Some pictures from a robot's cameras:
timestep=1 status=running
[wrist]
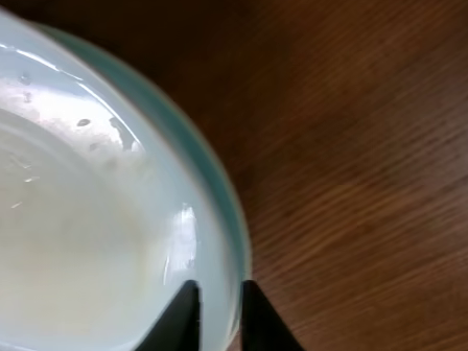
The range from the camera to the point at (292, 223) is 0.145 m.
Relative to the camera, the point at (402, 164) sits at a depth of 0.135 m.
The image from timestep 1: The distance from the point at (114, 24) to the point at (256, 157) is 0.072 m.
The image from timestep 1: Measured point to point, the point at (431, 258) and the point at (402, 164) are 0.046 m apart.
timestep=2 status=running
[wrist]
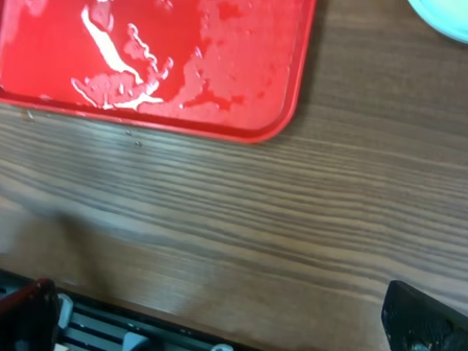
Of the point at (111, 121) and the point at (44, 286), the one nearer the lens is the point at (44, 286).
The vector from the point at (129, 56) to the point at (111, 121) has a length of 0.080 m.
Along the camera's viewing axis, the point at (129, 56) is 0.391 m out.
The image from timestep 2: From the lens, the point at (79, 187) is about 0.410 m away.
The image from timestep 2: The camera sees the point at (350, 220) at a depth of 0.346 m.
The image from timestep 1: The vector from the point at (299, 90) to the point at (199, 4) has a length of 0.047 m.
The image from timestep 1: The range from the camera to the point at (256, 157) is 0.136 m.
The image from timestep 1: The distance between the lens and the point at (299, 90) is 0.126 m.
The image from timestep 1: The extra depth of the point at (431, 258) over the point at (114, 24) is 0.028 m.
